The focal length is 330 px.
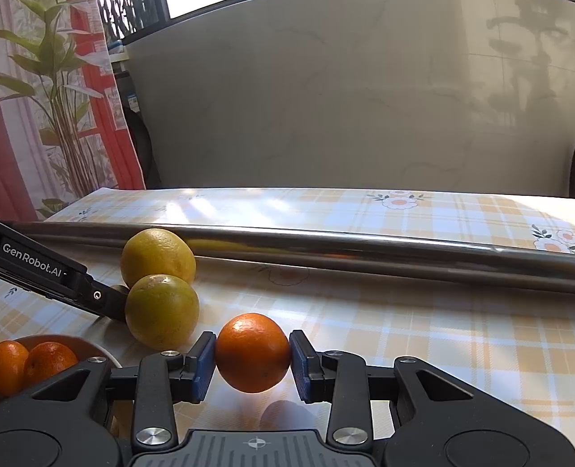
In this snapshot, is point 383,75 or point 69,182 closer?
point 69,182

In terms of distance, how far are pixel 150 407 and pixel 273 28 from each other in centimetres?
145.1

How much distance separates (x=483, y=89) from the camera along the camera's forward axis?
1.026 metres

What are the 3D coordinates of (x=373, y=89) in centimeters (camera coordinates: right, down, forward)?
(34.6, -56.2, 119.8)

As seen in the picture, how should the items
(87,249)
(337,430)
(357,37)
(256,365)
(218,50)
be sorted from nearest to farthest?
1. (337,430)
2. (256,365)
3. (87,249)
4. (357,37)
5. (218,50)

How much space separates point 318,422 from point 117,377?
101 millimetres

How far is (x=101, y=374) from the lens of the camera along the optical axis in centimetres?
7.2

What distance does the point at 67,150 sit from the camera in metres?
0.809

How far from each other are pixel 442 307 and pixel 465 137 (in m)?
1.195

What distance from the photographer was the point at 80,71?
0.790 m

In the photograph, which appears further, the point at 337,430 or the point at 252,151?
the point at 252,151

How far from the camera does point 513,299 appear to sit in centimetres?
18.8

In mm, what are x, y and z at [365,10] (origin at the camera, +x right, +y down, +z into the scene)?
(320, -851, 1050)

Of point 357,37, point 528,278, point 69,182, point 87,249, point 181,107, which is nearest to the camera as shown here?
point 528,278

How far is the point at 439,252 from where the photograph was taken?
8.24 inches

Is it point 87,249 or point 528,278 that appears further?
point 87,249

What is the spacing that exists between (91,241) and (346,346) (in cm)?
31.6

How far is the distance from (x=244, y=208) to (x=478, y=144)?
1140 millimetres

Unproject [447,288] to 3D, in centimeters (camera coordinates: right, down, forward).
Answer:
(11.2, 3.6, 21.2)

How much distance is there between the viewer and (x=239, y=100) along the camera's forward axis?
142.0cm

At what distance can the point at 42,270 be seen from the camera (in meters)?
0.126

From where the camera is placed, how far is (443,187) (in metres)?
1.263

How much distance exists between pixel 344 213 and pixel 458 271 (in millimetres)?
157
